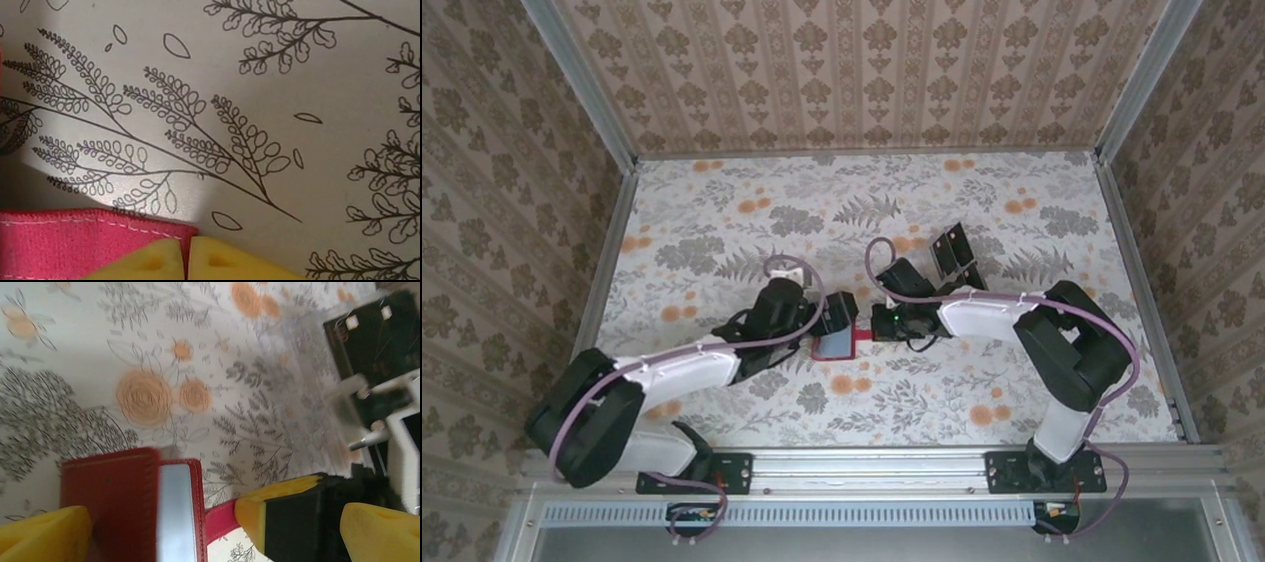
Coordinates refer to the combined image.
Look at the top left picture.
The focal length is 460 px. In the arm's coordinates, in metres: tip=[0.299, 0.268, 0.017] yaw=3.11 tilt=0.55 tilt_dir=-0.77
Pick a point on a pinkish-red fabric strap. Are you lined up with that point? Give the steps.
Pinkish-red fabric strap: at (81, 245)
Where the gripper would land: (192, 253)
Error right in the image ≈ -0.026 m
Error up in the image ≈ -0.001 m
Image right, in the arm's axes = (cos(yaw), sin(yaw)) = (cos(3.11), sin(3.11)) = (-1.000, 0.032)
Image up, in the arm's axes = (-sin(yaw), cos(yaw)) = (-0.032, -1.000)
Move = error right × image right + error up × image up = -0.026 × (-1.000, 0.032) + (-0.001) × (-0.032, -1.000) = (0.026, 0.000) m
New position = tip + move = (0.299, 0.268) + (0.026, 0.000) = (0.325, 0.268) m
Length of the move = √(0.026² + 0.000²) = 0.026 m
Lined up (within 0.02 m)? 0.026 ≥ 0.02, so no
